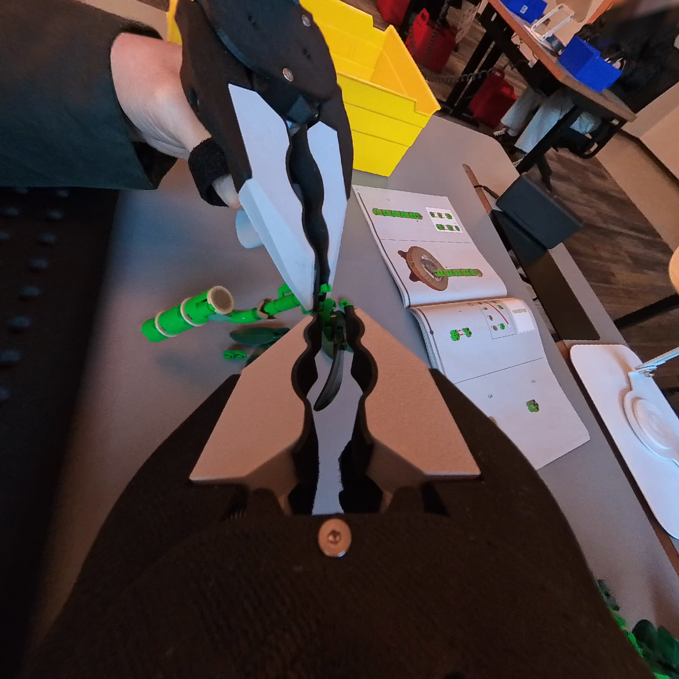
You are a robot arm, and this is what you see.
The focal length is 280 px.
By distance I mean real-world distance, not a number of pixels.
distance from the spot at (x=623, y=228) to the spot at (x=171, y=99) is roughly 4.264 metres
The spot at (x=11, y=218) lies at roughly 0.192 metres from the camera.
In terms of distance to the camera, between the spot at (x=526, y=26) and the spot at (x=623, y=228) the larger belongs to the spot at (x=623, y=228).
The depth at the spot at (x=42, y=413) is 0.155 metres.
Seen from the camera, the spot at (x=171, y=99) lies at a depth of 0.146 metres.
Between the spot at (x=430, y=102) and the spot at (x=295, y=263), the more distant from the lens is the spot at (x=430, y=102).
